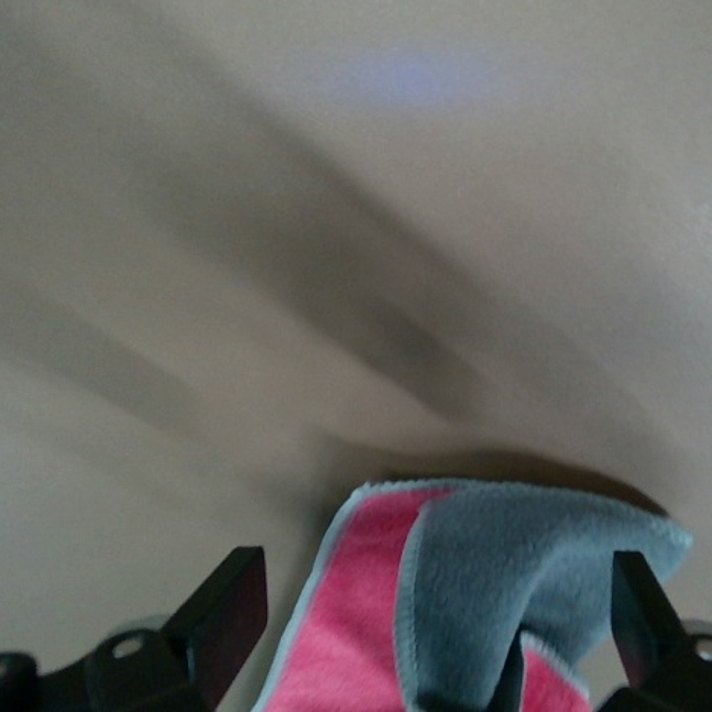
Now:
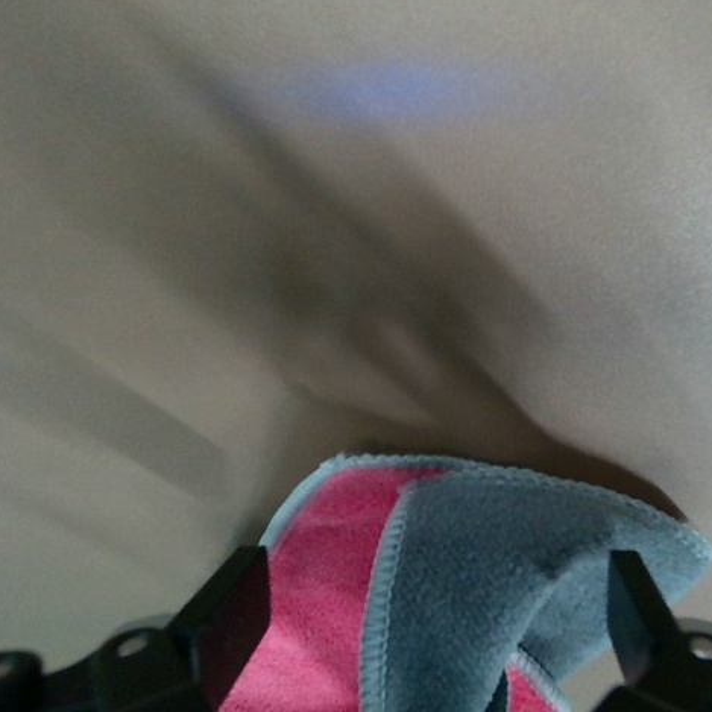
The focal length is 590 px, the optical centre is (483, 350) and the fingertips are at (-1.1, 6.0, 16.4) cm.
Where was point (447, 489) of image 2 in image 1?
[454, 504]
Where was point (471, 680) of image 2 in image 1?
[482, 651]
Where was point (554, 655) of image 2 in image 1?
[567, 639]
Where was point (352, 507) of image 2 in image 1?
[382, 525]
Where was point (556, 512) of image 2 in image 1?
[540, 513]
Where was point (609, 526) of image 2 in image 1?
[586, 521]
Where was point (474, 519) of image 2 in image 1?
[474, 525]
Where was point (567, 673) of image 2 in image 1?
[580, 656]
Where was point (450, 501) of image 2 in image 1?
[456, 513]
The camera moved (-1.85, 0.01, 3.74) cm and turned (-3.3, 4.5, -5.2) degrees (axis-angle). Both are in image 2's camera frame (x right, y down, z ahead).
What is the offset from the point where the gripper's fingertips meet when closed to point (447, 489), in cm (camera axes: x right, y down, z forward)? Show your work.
In image 1: (454, 504)
Lens distortion: small
With the camera's turn undone = (454, 504) rotated by (3.3, -4.5, 5.2) degrees = (396, 464)
Parallax in x = 396 - 447 = -51 px
Pixels from centre = 396 - 483 = -87 px
Depth = (focal length * move right - pixels from centre * move ahead) / parallax = (590 * (-1.85) - (-87) * 3.74) / (-51) = (-1091.5 - (-325.38)) / (-51) = -766.12 / (-51) = 15.0 cm
Right of the camera = (x - centre x) * depth / focal length = (447 - 483) * 15.0 / 590 = -0.9 cm
Down from the camera = (y - centre y) * depth / focal length = (489 - 350) * 15.0 / 590 = 3.5 cm
From the fingertips = (right, down, depth) - fingertips = (-0.9, 3.5, 15.0) - (-1.1, 6.0, 16.4) = (0.2, -2.5, -1.4) cm
Between the fingers? no
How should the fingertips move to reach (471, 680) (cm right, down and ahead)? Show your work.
In image 1: (482, 651)
Lens distortion: small
With the camera's turn undone = (482, 651) rotated by (3.3, -4.5, 5.2) degrees = (411, 607)
Parallax in y = 607 - 680 = -73 px
Pixels from centre = 607 - 350 = 257 px
Depth = (focal length * move down - pixels from centre * move ahead) / parallax = (590 * 0.01 - 257 * 3.74) / (-73) = (5.9 - 961.18) / (-73) = -955.28 / (-73) = 13.1 cm
Right of the camera = (x - centre x) * depth / focal length = (471 - 483) * 13.1 / 590 = -0.3 cm
Down from the camera = (y - centre y) * depth / focal length = (680 - 350) * 13.1 / 590 = 7.3 cm
From the fingertips = (right, down, depth) - fingertips = (-0.3, 7.3, 13.1) - (-1.1, 6.0, 16.4) = (0.8, 1.3, -3.3) cm
Between the fingers? maybe
